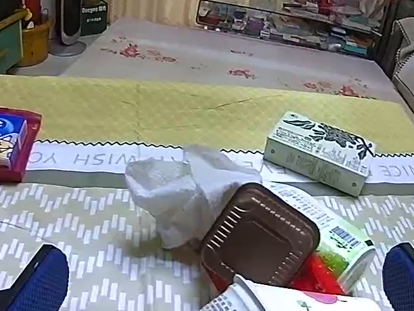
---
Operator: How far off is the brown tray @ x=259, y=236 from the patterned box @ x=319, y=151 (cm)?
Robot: 19
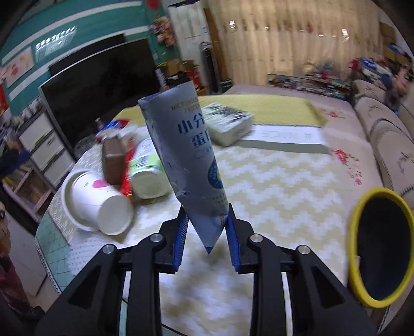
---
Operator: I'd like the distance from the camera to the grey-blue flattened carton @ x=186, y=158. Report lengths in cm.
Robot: 8
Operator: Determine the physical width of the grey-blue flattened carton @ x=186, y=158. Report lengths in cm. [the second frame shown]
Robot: 3
